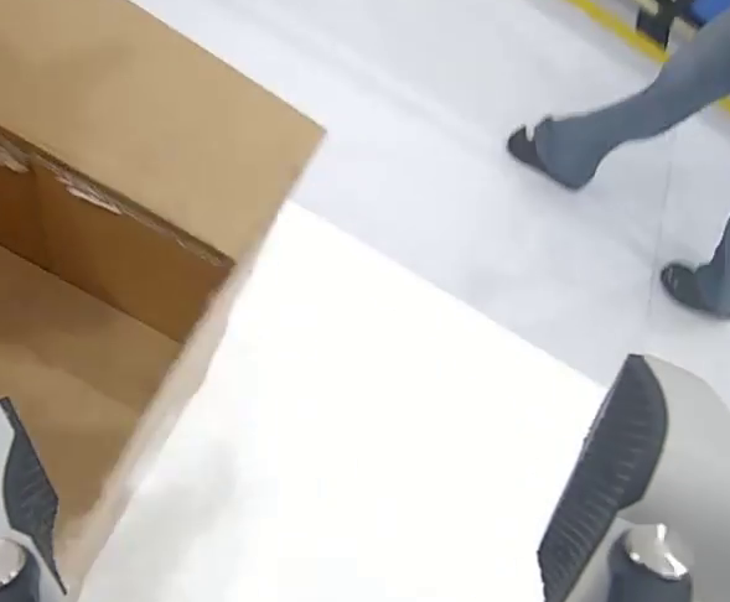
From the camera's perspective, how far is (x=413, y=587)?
0.50 m

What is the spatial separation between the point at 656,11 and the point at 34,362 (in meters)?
2.46

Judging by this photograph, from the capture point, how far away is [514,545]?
0.54m

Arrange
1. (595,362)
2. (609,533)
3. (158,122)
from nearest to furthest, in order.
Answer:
1. (609,533)
2. (158,122)
3. (595,362)

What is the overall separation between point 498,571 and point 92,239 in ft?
1.44

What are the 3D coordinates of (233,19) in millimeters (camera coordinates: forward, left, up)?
(1546, 340, 705)

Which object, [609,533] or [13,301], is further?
[13,301]

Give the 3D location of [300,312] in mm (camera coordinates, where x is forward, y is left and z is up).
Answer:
(558, 62, -19)

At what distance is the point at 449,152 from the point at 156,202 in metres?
1.33

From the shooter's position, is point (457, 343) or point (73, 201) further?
point (457, 343)

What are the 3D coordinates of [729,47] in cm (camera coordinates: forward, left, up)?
(126.7, -75.4, 51.8)

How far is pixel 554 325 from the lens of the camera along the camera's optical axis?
1.51m

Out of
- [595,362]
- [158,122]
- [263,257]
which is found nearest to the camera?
[158,122]

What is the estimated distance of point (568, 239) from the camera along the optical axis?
1.65 m

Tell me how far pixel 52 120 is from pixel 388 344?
33.8cm

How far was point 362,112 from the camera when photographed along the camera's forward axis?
1570 millimetres

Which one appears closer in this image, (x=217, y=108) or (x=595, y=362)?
(x=217, y=108)

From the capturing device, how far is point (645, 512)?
0.258 ft

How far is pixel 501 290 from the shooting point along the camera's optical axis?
1.49m

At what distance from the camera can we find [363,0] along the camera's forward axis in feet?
5.73

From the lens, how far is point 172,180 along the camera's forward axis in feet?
1.26

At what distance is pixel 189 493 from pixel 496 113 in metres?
1.54

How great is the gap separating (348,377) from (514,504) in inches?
7.75
